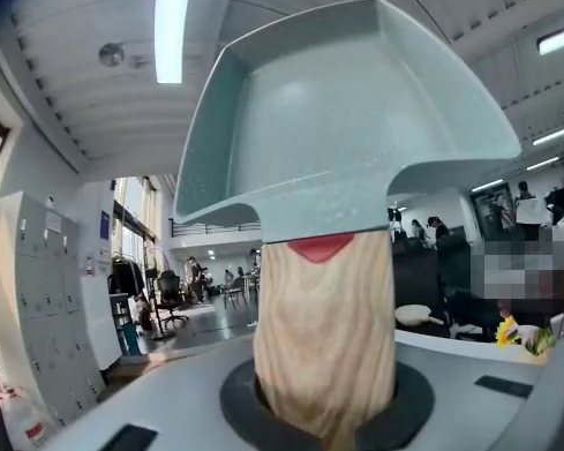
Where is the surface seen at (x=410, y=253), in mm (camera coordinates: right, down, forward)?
(1144, 240, 1289)

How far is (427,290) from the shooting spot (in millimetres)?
1092

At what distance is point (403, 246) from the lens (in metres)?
1.354

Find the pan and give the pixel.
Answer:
[339,115]

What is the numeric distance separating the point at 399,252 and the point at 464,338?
92.8 centimetres

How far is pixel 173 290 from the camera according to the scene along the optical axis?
11.444ft

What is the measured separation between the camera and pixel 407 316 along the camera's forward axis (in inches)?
40.06

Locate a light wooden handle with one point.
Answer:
(324, 322)

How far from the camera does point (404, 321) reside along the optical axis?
1014 mm

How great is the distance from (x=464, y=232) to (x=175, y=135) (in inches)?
291.36

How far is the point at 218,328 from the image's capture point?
8.774 ft

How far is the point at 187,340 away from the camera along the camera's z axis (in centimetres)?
220.6

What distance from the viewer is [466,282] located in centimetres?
95.3

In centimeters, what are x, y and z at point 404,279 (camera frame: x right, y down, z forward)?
(108.4, 48.5, 127.0)
